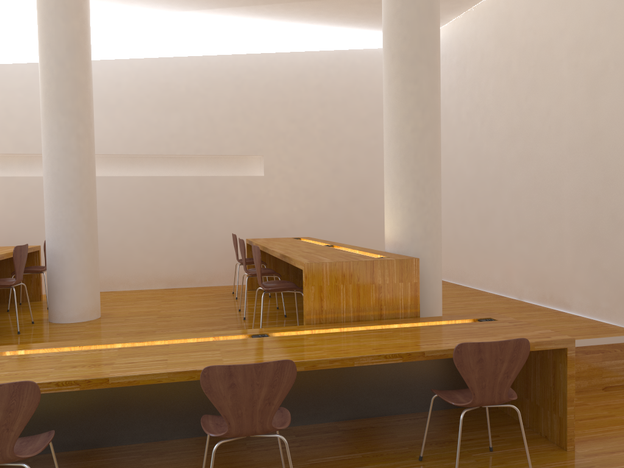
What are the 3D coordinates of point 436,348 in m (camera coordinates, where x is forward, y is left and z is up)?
(2.68, -0.62, -0.57)

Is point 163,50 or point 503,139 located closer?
point 503,139

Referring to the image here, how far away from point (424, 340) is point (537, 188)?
2.88m

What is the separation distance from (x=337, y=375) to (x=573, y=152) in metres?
2.89

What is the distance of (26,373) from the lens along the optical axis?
239cm

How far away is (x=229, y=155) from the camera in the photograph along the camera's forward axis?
684 cm

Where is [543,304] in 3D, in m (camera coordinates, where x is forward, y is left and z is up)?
(5.03, -2.16, -0.66)

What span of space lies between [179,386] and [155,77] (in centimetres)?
455

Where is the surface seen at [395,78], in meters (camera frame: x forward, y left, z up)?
(3.94, -0.61, 1.13)

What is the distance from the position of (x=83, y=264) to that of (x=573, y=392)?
387 centimetres

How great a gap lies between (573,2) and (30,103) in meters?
5.72

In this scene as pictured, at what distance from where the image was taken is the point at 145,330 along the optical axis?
4.29m

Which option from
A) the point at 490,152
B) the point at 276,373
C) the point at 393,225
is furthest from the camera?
the point at 490,152

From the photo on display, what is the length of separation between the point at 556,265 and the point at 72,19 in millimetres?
4727

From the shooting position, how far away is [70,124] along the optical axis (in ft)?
15.1

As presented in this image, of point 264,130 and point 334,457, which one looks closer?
point 334,457

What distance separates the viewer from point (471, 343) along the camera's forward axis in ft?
7.97

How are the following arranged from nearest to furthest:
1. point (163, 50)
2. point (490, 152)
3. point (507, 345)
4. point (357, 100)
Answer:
point (507, 345) < point (490, 152) < point (163, 50) < point (357, 100)

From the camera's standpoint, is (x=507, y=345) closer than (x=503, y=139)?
Yes

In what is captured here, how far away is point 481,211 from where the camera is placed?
605 centimetres

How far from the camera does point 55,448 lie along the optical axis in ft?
9.71

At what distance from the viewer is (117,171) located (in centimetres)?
668

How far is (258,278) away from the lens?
387 cm
